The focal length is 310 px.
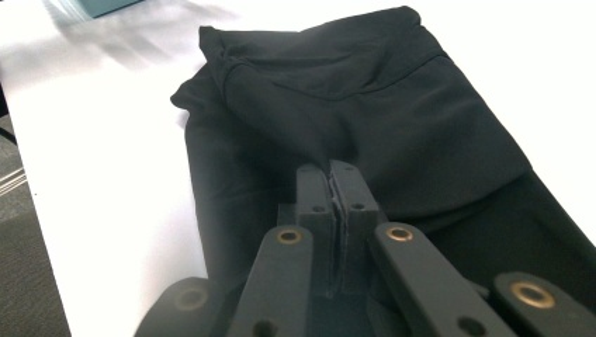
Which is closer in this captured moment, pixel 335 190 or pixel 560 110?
pixel 335 190

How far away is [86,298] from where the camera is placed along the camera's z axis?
0.520 feet

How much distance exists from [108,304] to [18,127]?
0.194m

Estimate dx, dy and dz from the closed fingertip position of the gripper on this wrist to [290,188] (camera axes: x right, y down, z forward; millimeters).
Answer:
(-13, 5, 61)

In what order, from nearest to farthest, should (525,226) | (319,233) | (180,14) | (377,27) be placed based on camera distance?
(319,233), (525,226), (377,27), (180,14)

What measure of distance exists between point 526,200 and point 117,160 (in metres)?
0.252

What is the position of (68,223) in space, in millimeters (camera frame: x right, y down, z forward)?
(-142, 35, 188)

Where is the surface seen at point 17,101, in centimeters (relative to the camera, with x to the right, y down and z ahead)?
(-25.1, -6.0, 27.2)

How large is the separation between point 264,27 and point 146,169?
0.189 m

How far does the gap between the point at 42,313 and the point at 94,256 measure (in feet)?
0.113

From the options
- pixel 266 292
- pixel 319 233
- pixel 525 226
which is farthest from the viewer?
pixel 525 226

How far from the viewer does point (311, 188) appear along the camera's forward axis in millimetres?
97

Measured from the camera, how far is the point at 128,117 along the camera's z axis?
0.245m

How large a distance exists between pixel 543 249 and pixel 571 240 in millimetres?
12

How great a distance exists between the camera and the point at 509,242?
130mm

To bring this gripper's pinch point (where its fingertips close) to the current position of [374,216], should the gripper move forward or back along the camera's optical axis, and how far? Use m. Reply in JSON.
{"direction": "back", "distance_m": 0.029}

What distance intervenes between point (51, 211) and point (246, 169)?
13.1 cm

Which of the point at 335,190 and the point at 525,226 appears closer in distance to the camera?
the point at 335,190

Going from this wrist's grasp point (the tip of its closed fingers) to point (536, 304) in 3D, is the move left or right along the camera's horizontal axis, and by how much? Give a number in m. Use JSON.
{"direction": "right", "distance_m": 0.034}

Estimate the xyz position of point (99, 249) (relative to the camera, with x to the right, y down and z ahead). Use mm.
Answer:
(-115, 47, 175)

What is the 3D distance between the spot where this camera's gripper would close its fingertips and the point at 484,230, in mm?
85

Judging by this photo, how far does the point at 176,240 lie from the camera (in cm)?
17.4

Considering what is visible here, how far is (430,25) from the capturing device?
11.09 inches

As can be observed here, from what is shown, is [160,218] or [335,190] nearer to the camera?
[335,190]

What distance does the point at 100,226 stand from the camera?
184 mm

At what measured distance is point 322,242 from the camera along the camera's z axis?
85mm

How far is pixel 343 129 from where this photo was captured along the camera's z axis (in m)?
0.202
